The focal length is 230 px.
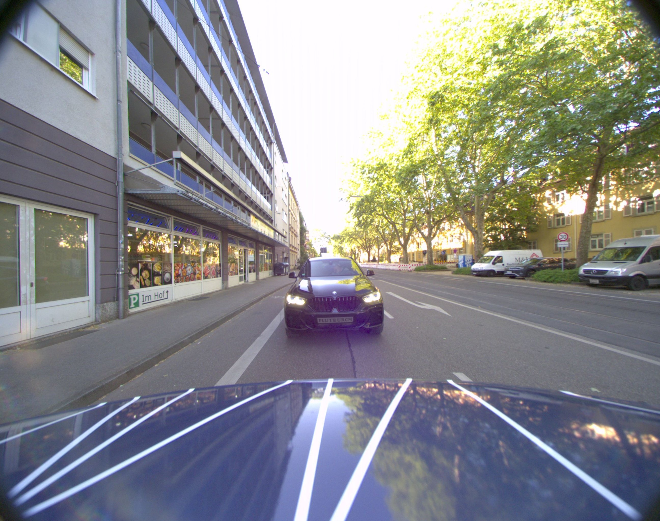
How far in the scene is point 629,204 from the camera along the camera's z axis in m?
21.0

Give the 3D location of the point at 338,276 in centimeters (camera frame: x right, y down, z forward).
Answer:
(19, 38, 641)

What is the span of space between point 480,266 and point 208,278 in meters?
21.5

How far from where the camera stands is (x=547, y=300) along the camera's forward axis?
8.94 m

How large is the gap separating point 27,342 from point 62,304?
0.80 metres

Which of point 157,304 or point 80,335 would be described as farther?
point 157,304

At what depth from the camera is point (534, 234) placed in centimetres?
3043

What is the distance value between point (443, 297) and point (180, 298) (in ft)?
34.1

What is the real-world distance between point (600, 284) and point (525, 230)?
20766 mm

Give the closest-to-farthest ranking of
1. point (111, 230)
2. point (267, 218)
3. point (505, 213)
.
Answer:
point (111, 230) < point (267, 218) < point (505, 213)

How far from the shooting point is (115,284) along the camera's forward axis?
18.0ft

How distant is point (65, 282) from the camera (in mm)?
4645

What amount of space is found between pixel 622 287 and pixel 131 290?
19665mm

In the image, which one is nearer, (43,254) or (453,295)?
(43,254)

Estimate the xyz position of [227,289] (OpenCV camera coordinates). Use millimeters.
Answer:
(-5505, 1389, 12319)

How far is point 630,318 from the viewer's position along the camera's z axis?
20.1 ft

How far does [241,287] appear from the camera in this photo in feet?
45.6

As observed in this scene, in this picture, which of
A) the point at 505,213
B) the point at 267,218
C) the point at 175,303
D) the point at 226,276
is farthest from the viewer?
the point at 505,213

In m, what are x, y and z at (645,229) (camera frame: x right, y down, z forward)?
(27.05, -2.88, 19.93)

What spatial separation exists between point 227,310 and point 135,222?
401 cm

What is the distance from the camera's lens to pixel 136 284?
20.9ft

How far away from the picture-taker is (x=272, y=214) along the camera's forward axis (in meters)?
24.4

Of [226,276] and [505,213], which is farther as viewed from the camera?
[505,213]
